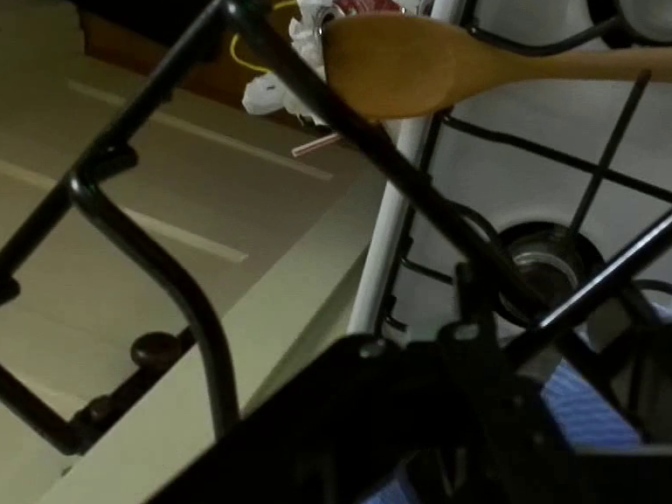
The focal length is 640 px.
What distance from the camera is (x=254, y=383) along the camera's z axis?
2.200ft

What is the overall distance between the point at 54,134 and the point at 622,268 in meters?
1.319

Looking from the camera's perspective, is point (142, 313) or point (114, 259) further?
point (114, 259)

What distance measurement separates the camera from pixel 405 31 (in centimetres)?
39.7

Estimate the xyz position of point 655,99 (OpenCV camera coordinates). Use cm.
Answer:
(20.5, -9.8, 38.7)

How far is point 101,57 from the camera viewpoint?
1.640 meters

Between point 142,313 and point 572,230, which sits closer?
point 572,230

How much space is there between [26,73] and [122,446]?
1.180m

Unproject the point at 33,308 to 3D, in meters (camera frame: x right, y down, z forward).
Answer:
(-0.391, 0.074, 0.902)

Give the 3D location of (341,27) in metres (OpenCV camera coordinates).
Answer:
(0.004, -0.143, 0.407)

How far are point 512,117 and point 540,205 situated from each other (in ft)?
0.234

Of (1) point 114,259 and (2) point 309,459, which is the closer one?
(2) point 309,459

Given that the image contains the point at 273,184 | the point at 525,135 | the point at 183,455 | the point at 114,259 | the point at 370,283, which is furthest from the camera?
the point at 273,184

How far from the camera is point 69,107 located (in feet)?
4.625

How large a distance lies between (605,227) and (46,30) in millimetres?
1469

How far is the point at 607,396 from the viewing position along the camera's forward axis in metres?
0.145

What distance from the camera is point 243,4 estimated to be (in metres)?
0.143

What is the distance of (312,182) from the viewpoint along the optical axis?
1336 mm

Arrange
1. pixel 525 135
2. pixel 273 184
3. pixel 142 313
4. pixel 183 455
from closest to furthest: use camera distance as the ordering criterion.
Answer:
pixel 525 135 → pixel 183 455 → pixel 142 313 → pixel 273 184

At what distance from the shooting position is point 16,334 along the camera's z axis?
85.8 cm

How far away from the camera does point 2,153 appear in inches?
47.81

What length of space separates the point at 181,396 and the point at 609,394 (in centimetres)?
55.2

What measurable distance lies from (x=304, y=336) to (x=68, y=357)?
303 millimetres
